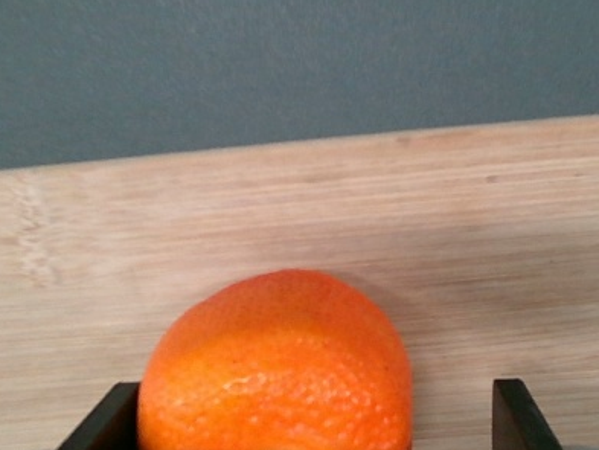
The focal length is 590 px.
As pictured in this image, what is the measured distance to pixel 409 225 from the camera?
0.168 meters

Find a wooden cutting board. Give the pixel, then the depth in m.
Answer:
(554, 237), 0.163 m

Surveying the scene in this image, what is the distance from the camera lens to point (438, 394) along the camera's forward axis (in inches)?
6.92

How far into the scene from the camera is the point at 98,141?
7.41 inches

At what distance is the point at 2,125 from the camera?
191mm

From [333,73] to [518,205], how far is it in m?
0.067

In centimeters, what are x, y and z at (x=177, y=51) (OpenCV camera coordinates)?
(-3.6, -5.3, 18.0)

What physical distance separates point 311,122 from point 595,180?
0.084m

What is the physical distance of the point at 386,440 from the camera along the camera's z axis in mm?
126

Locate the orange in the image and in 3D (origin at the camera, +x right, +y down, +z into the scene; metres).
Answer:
[281, 409], at (-0.003, 0.037, 0.122)

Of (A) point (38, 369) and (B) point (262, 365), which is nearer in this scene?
(B) point (262, 365)

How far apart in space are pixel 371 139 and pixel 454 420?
0.288 ft

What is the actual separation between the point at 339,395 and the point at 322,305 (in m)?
0.023

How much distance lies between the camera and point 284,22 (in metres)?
0.175

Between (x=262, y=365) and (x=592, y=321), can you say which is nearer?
(x=262, y=365)

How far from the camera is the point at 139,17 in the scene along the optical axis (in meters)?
0.180

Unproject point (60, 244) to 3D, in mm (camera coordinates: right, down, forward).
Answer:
(-70, 6, 182)

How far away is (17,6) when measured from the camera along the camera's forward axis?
18.4cm

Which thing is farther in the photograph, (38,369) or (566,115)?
(38,369)
